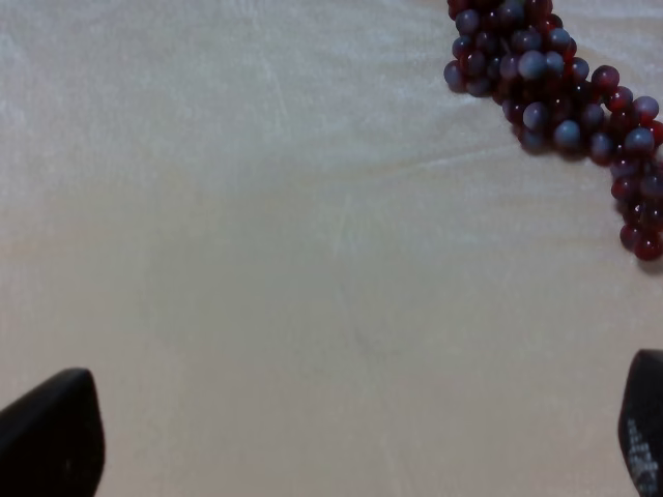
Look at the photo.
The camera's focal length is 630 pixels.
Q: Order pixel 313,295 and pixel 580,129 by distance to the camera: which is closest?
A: pixel 313,295
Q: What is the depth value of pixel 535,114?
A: 460 millimetres
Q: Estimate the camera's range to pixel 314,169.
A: 470 millimetres
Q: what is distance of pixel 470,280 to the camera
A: 411 millimetres
